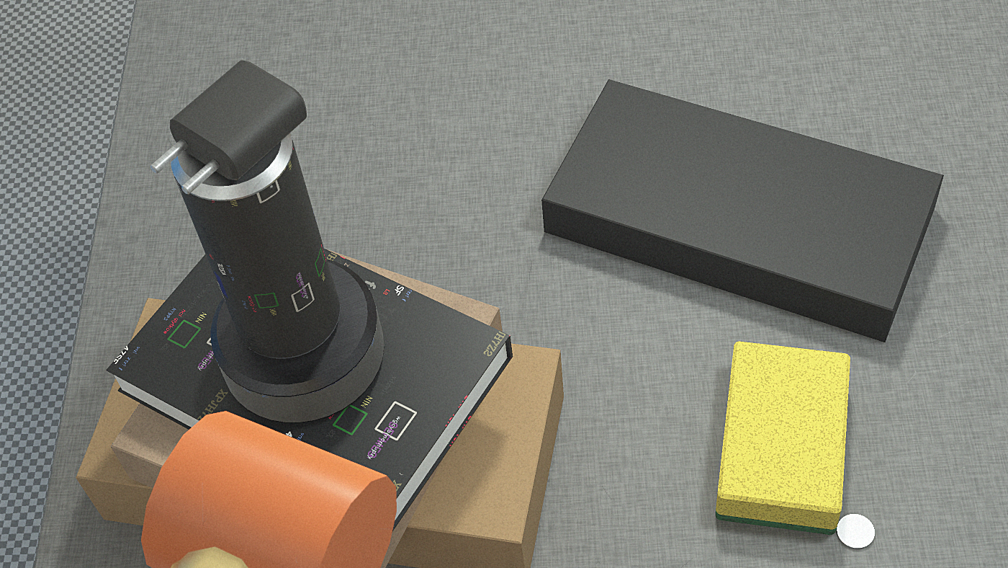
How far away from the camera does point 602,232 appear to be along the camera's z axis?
909 millimetres

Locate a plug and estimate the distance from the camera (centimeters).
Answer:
(234, 123), 60.3 centimeters

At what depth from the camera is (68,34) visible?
1971mm

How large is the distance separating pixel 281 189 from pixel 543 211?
0.32 metres

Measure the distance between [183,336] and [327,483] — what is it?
14.51 inches

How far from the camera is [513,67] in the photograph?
1.02 metres

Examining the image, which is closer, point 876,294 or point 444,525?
point 444,525

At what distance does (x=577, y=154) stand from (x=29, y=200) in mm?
1086

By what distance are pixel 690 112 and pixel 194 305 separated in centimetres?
35.1

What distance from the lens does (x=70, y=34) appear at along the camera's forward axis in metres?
1.97

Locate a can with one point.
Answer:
[265,251]

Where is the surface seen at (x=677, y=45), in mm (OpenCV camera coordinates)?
(123, -168, 1025)

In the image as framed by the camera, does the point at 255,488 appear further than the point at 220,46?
No

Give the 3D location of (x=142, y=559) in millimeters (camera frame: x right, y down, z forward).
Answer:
(-206, 157, 825)

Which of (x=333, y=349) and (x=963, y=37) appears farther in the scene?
(x=963, y=37)

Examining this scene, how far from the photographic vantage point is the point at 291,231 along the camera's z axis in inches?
25.39

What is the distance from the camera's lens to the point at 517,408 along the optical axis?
80.2cm

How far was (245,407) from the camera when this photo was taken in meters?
0.74

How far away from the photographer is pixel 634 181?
35.91 inches
